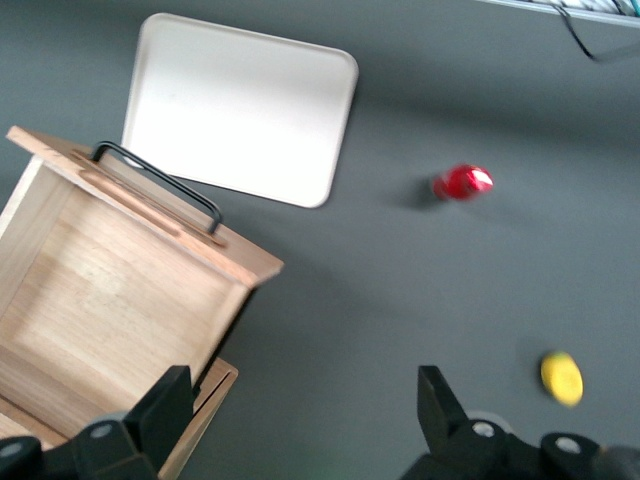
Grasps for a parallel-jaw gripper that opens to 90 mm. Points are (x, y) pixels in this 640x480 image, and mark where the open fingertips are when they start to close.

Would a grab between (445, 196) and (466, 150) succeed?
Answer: No

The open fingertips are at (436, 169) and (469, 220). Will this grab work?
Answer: No

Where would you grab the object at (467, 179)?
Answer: [[451, 157], [488, 205]]

